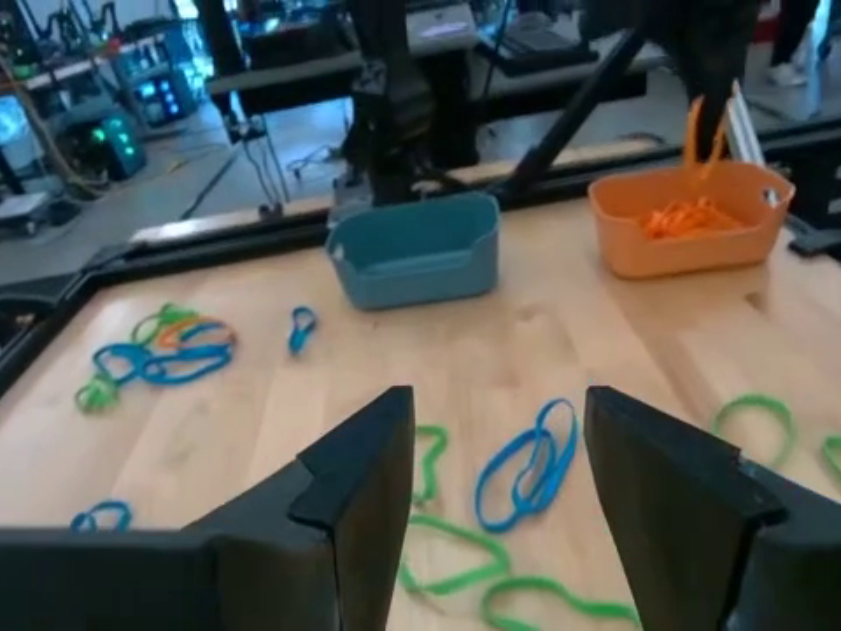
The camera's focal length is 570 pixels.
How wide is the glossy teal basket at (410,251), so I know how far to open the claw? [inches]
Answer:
5.5 in
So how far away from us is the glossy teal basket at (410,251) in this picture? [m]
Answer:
0.569 m
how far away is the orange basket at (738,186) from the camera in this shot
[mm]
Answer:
514 mm
